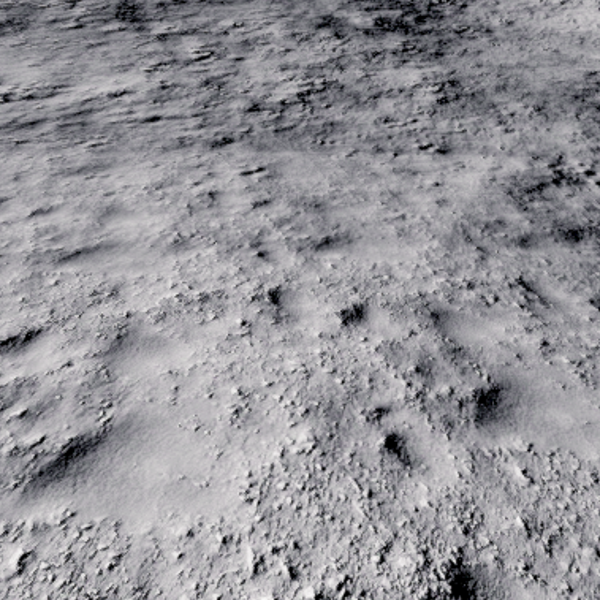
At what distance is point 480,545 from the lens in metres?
3.95

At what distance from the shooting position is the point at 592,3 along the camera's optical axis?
43022 mm

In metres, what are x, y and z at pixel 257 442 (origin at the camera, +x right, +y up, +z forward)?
(-0.40, -1.27, 4.46)

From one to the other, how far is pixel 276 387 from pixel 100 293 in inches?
113

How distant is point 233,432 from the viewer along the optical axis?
14.8 ft

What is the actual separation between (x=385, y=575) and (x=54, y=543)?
2313 mm

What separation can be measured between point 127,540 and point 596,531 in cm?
361

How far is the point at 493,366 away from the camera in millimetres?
6247

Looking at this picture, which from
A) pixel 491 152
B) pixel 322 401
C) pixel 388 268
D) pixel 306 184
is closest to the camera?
pixel 322 401

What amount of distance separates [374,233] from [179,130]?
7.56 meters

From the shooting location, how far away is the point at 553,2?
42.7 m

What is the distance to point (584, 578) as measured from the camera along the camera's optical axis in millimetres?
3897

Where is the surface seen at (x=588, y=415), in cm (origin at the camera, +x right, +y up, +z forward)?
(290, -120, 573)

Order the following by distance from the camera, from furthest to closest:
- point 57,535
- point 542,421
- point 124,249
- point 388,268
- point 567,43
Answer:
point 567,43 → point 388,268 → point 124,249 → point 542,421 → point 57,535

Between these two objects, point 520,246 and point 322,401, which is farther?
point 520,246

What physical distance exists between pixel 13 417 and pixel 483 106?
21258mm

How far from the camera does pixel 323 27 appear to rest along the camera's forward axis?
29462 millimetres

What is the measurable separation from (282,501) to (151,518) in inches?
40.2

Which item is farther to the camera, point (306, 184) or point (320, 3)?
point (320, 3)

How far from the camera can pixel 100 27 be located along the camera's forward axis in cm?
2462

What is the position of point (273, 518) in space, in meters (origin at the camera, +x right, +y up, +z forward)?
(-0.22, -1.65, 3.80)

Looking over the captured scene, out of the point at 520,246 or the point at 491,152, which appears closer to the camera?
the point at 520,246

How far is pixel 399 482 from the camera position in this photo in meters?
4.35
